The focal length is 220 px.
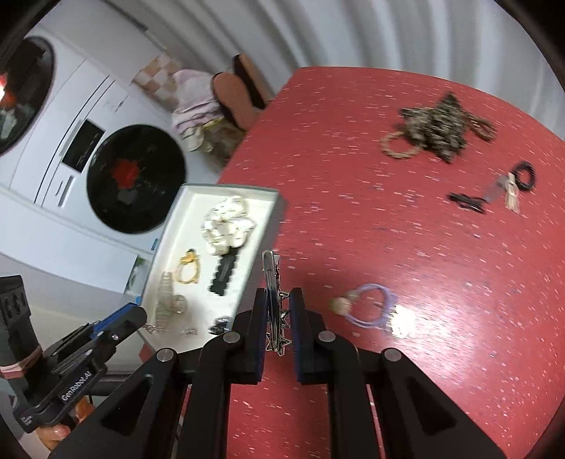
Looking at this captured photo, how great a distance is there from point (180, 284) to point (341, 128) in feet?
1.184

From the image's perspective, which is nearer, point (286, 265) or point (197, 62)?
point (286, 265)

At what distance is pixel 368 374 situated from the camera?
6.4 cm

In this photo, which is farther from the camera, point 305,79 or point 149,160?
point 149,160

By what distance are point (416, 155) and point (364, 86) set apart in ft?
0.630

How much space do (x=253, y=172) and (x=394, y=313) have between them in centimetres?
29.3

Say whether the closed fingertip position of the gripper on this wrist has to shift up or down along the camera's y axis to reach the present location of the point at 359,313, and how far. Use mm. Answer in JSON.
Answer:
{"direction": "down", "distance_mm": 40}

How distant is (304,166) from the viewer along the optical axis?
0.997 feet

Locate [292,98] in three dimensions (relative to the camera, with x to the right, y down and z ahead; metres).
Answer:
(0.031, -0.292, 0.374)

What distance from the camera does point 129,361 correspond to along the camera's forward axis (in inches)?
26.87

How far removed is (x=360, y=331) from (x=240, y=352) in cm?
17.1

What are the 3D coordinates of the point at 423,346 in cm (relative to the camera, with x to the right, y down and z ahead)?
(15.0, 10.8, 16.7)

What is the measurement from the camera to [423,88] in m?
0.250

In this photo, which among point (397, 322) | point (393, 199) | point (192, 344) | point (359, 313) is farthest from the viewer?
point (192, 344)

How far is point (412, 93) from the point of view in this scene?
0.846ft

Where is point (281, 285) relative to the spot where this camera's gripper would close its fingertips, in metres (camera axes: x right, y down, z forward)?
(0.005, 0.016, 0.133)

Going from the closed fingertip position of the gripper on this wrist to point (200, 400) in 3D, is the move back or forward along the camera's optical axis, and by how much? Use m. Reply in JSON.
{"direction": "back", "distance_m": 0.082}

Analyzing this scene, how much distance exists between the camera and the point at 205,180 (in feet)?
3.551

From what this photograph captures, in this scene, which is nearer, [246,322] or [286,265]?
[246,322]

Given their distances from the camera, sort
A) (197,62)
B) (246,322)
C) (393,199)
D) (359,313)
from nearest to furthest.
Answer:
1. (246,322)
2. (359,313)
3. (393,199)
4. (197,62)

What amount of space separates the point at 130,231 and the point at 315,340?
1.023 meters

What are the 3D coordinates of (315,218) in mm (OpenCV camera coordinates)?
(48, -30, 270)

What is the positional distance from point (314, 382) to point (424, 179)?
26.1 centimetres

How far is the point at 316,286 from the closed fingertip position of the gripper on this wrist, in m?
0.122

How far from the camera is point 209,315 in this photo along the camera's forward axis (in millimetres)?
289

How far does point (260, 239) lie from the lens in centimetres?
25.5

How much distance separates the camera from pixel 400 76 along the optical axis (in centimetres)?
27.9
